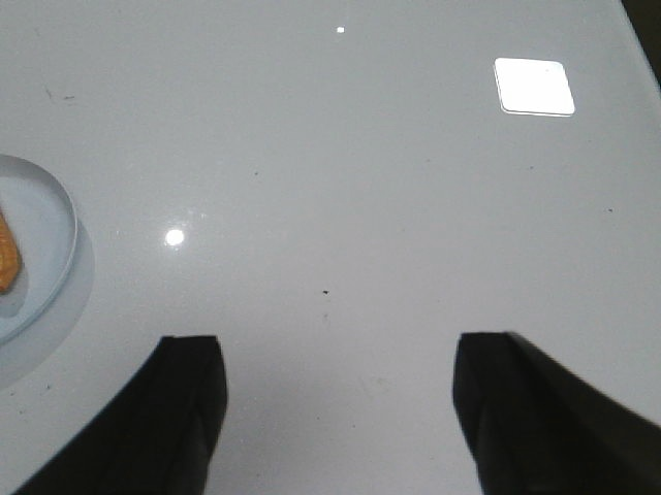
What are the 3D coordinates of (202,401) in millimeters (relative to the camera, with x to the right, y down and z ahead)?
(-24, 32, 97)

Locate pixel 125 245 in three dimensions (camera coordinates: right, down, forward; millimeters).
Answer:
(-163, 8, 413)

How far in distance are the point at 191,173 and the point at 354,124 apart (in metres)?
0.163

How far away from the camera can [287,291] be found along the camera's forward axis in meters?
0.402

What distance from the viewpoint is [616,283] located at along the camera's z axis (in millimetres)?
427

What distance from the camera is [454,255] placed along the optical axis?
43.0 centimetres

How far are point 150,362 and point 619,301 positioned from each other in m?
0.418

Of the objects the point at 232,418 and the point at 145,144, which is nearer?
the point at 232,418

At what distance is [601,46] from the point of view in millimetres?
585

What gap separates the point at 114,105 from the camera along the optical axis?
0.489 metres

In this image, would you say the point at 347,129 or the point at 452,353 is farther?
the point at 347,129

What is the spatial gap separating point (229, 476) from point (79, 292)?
179mm

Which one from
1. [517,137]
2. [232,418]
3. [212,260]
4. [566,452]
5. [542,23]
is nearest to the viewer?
[566,452]

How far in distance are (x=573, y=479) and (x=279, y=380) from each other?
12.08 inches

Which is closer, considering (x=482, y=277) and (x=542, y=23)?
(x=482, y=277)

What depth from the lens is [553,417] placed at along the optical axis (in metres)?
0.086

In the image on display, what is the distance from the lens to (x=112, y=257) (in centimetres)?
40.7

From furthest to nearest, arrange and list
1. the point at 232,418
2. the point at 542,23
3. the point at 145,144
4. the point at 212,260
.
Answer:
the point at 542,23
the point at 145,144
the point at 212,260
the point at 232,418

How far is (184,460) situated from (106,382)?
0.311 metres

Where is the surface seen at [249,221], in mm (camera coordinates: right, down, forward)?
(-66, -12, 433)

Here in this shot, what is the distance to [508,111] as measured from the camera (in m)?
0.522

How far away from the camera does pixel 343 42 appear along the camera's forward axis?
1.829 feet

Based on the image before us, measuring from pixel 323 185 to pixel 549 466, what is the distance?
0.389m
